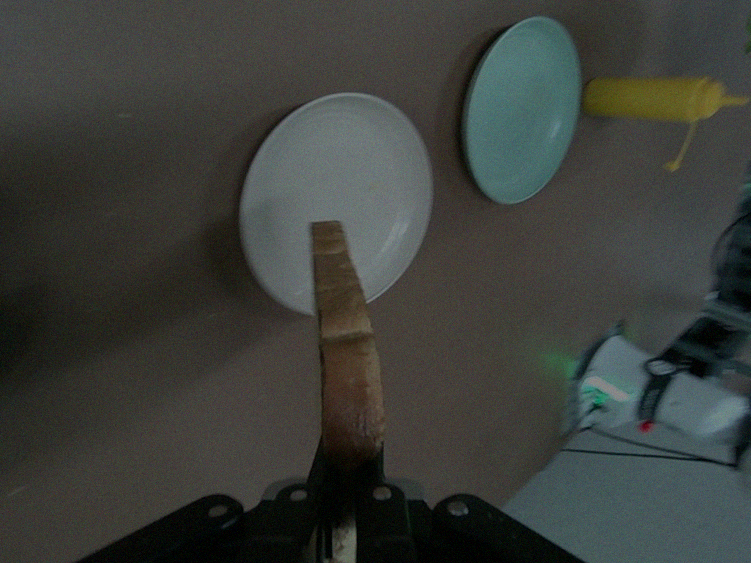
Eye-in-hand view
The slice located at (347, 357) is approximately 17 mm in width.
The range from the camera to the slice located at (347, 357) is 133 mm.
